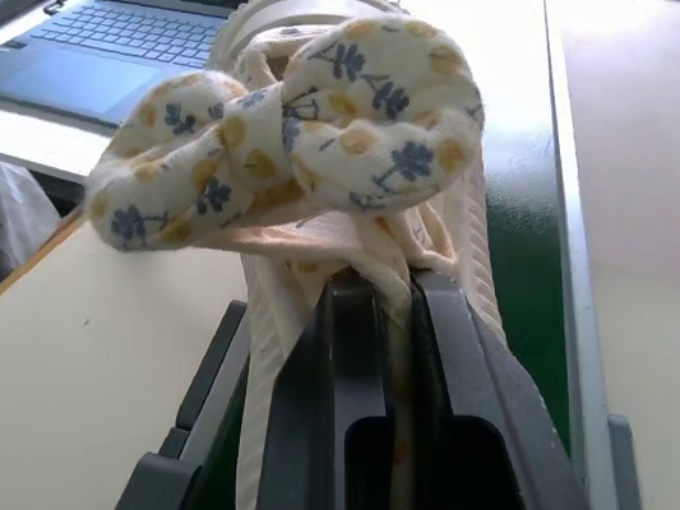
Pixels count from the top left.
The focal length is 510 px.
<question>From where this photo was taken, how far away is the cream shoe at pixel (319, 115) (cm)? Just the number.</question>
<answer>6.6</answer>
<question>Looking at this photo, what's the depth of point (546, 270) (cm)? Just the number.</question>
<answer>13.8</answer>
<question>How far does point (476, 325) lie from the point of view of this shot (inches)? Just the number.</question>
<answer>2.8</answer>
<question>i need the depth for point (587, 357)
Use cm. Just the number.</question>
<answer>12.2</answer>
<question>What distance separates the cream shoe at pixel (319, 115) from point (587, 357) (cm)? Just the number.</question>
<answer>9.5</answer>
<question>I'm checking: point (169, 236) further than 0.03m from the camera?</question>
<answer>Yes</answer>
